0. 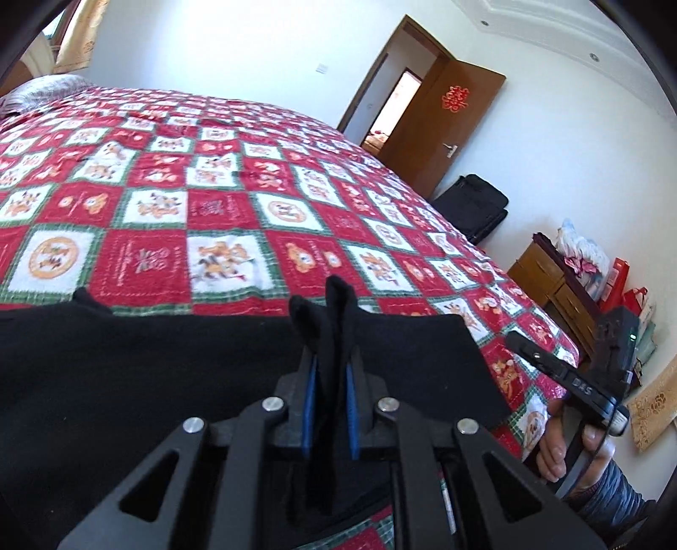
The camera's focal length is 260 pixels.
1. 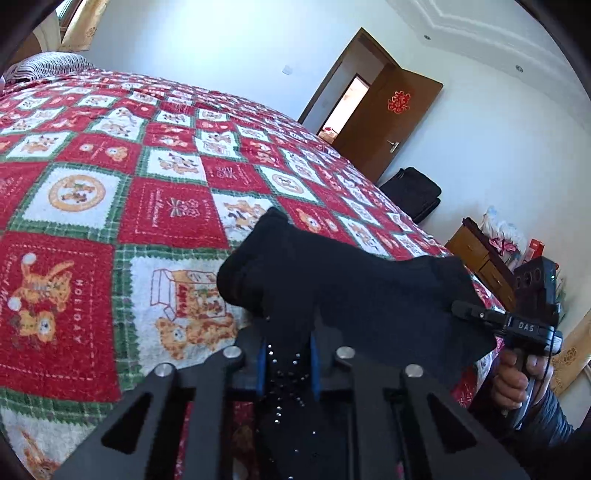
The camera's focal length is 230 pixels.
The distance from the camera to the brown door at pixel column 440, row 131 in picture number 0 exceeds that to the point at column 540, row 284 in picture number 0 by 97 cm.
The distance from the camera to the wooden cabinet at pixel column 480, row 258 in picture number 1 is 115 cm.
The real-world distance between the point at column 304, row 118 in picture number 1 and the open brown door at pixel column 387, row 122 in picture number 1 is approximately 103 cm.
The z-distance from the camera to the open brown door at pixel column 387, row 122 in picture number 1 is 223 cm.
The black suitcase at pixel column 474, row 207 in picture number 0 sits 194 cm from the camera.
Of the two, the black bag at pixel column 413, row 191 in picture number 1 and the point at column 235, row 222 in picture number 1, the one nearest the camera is the point at column 235, row 222 in picture number 1.
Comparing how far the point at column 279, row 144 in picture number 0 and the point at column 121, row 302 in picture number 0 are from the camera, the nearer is the point at column 121, row 302 in picture number 0.
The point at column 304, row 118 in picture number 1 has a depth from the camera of 235 cm.
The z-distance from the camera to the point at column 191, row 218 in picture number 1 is 18 cm.
